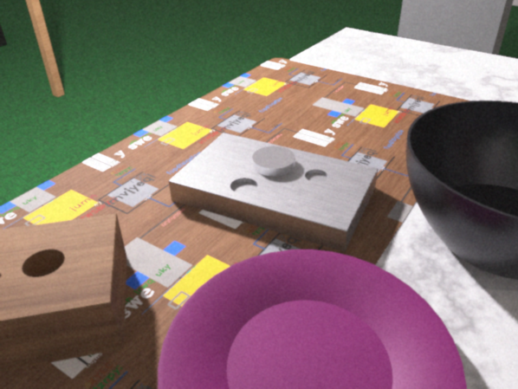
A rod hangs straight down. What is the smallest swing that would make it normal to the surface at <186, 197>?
90 degrees.
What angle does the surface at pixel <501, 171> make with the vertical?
34 degrees.
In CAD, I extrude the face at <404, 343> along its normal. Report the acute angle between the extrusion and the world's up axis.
24 degrees.
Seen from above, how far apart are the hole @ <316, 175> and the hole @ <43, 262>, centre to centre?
21.8cm.
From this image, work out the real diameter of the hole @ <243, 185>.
2.3cm.
